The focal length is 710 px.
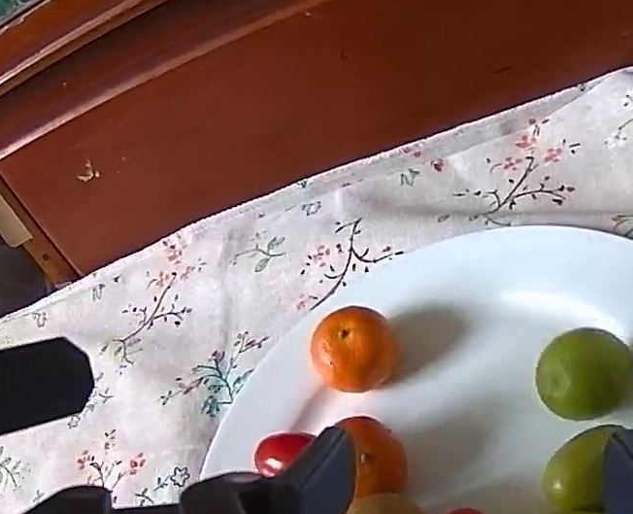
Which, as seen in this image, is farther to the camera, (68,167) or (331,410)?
(68,167)

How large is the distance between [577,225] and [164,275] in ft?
0.765

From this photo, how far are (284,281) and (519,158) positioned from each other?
12.9cm

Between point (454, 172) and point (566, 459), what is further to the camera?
point (454, 172)

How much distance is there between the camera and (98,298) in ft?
1.419

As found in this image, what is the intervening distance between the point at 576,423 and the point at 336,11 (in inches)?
8.39

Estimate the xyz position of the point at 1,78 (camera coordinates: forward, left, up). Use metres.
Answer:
(0.347, 0.169, 0.092)

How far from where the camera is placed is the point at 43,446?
36.7cm

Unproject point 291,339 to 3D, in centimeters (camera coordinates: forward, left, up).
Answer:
(30.5, 1.1, -3.5)

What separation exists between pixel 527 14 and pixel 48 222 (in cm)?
30.3

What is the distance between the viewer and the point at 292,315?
0.340m

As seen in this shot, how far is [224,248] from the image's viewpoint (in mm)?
391

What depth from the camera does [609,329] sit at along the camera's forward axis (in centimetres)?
23.8

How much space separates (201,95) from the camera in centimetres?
36.3

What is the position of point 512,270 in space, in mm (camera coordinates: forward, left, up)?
(276, -76, -5)

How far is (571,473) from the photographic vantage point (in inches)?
7.42

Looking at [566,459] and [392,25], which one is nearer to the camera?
[566,459]

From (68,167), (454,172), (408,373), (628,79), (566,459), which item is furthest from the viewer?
(68,167)

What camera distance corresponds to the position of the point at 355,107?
0.361 m

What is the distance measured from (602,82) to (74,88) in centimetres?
27.2

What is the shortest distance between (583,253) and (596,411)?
0.237 ft

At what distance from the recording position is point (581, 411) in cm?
21.2

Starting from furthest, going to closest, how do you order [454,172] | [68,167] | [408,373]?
[68,167]
[454,172]
[408,373]
